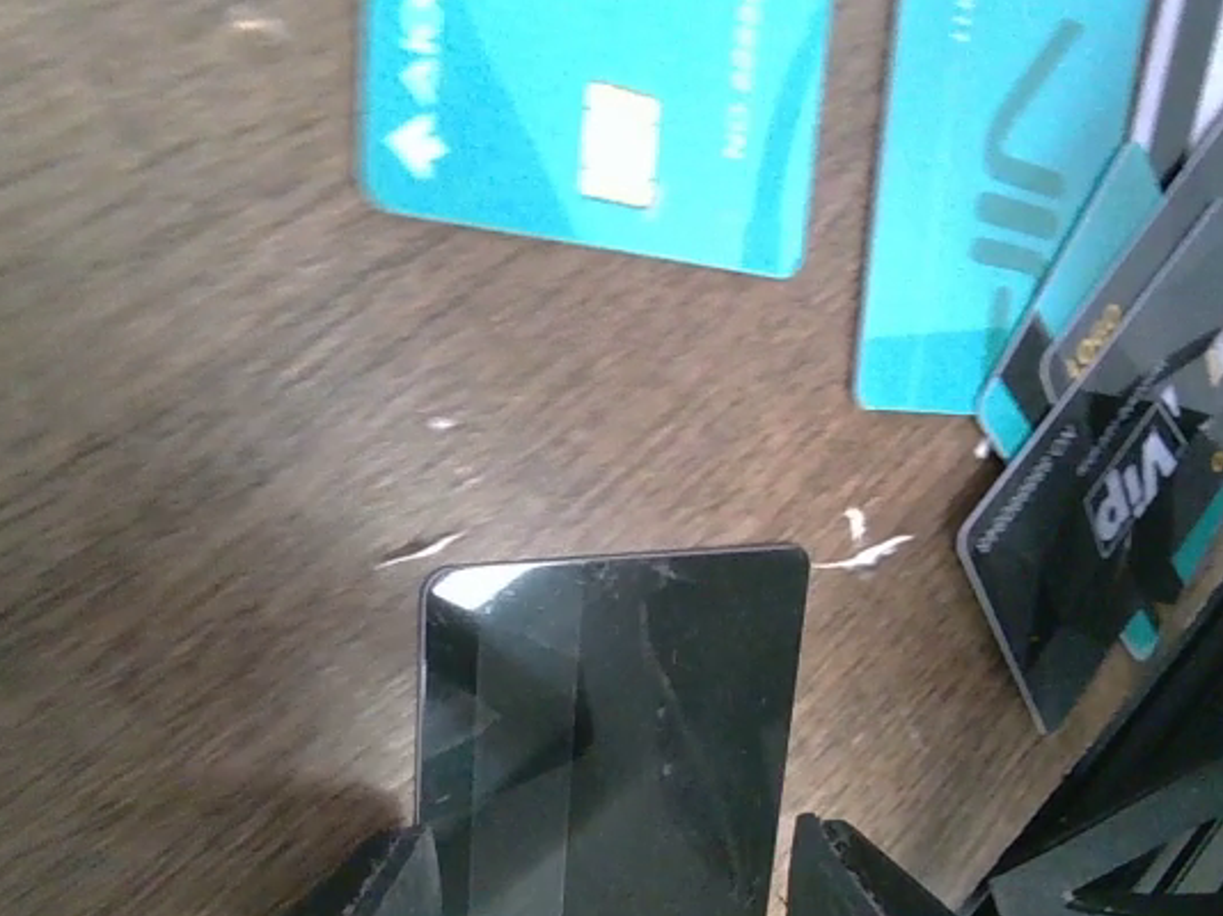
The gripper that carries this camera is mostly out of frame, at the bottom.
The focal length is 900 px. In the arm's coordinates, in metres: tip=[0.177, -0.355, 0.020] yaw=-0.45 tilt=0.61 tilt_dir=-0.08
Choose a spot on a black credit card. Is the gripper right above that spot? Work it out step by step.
Black credit card: pixel (612, 704)
Going straight down, the gripper lands at: (553, 825)
Offset right in the picture ≈ 0.008 m
Offset up in the picture ≈ 0.013 m
Picture right, in the arm's axes = (cos(yaw), sin(yaw)) = (cos(-0.45), sin(-0.45)) = (0.900, -0.435)
Picture up, in the arm's axes = (-sin(yaw), cos(yaw)) = (0.435, 0.900)
Move = offset right × picture right + offset up × picture up = 0.008 × (0.900, -0.435) + 0.013 × (0.435, 0.900) = (0.013, 0.008) m
Target = tip + move = (0.177, -0.355) + (0.013, 0.008) = (0.190, -0.347) m
Length of the move = √(0.013² + 0.008²) = 0.015 m
Lined up (within 0.02 m)? 0.015 < 0.02, so yes
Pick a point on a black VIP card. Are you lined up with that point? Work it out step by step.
Black VIP card: pixel (1116, 509)
Going straight down, the gripper lands at: (553, 825)
Offset right in the picture ≈ 0.114 m
Offset up in the picture ≈ 0.026 m
Picture right, in the arm's axes = (cos(yaw), sin(yaw)) = (cos(-0.45), sin(-0.45)) = (0.900, -0.435)
Picture up, in the arm's axes = (-sin(yaw), cos(yaw)) = (0.435, 0.900)
Move = offset right × picture right + offset up × picture up = 0.114 × (0.900, -0.435) + 0.026 × (0.435, 0.900) = (0.114, -0.026) m
Target = tip + move = (0.177, -0.355) + (0.114, -0.026) = (0.291, -0.381) m
Length of the move = √(0.114² + (-0.026)²) = 0.117 m
Lined up (within 0.02 m)? 0.117 ≥ 0.02, so no
